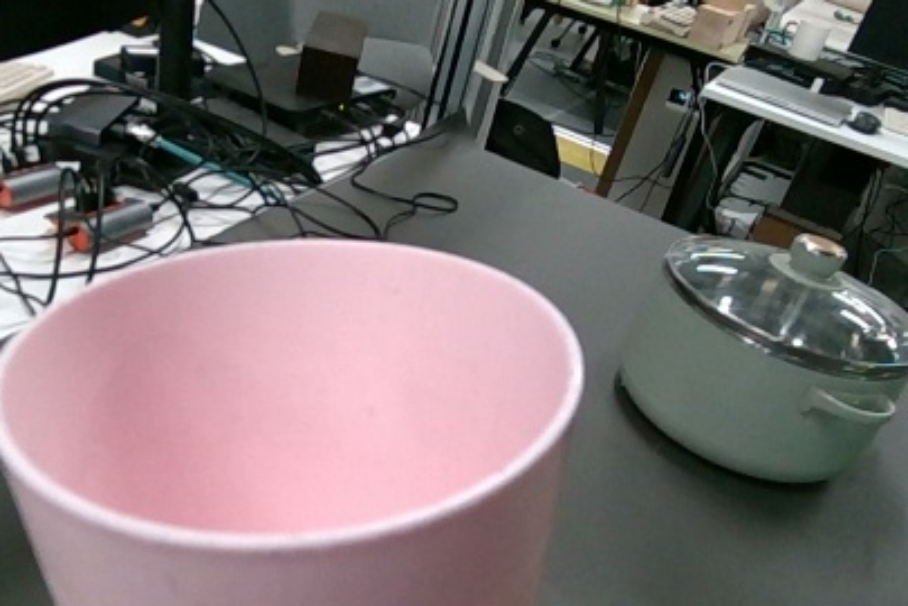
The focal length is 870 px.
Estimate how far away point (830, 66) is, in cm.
231.3
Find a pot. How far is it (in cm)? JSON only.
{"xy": [765, 357], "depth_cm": 70.8}
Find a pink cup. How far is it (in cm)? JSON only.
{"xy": [283, 454], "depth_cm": 14.5}
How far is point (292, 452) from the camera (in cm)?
14.5
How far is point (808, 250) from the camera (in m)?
0.753
